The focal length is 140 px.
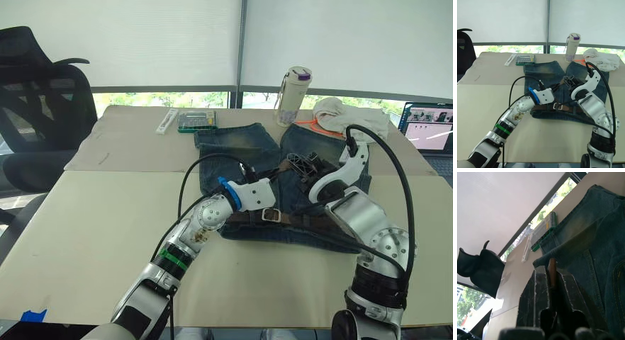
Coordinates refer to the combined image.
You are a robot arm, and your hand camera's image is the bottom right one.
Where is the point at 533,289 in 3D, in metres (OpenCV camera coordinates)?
(-0.003, 0.016, 0.067)

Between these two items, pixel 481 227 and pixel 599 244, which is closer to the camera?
pixel 599 244

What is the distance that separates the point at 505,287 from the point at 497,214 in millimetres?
463

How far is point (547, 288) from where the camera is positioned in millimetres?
66

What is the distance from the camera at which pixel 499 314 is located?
588 mm

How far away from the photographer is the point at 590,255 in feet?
0.969

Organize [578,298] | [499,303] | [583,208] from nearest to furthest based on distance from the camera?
[578,298]
[583,208]
[499,303]

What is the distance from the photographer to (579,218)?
15.74 inches

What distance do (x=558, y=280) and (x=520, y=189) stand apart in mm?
766

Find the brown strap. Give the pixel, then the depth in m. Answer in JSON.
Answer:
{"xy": [552, 264], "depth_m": 0.087}

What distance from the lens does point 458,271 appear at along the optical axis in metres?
0.998

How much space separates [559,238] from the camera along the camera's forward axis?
1.489ft

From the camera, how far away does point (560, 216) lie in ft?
1.761

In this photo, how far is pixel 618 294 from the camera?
0.201 metres

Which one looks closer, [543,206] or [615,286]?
[615,286]

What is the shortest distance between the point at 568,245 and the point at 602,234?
9.7cm

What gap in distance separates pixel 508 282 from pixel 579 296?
65.6 cm

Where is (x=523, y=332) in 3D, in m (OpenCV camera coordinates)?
(-0.006, 0.027, 0.048)
